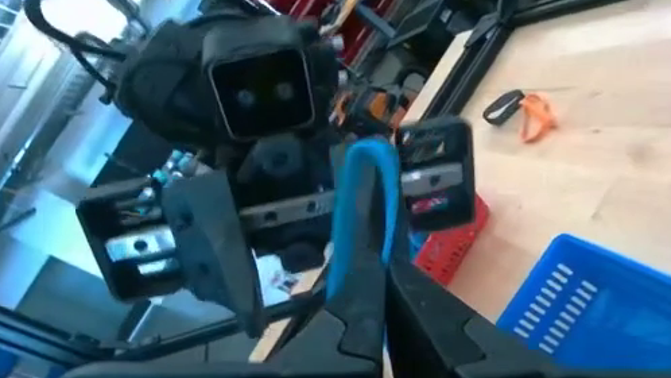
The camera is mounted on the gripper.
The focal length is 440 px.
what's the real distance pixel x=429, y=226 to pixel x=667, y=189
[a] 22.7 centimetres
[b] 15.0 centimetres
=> [a]
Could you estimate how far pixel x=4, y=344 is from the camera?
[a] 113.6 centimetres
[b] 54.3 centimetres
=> [b]
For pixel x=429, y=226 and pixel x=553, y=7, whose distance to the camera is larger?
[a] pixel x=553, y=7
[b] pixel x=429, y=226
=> [a]
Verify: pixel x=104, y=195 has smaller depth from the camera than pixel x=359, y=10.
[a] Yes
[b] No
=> [a]
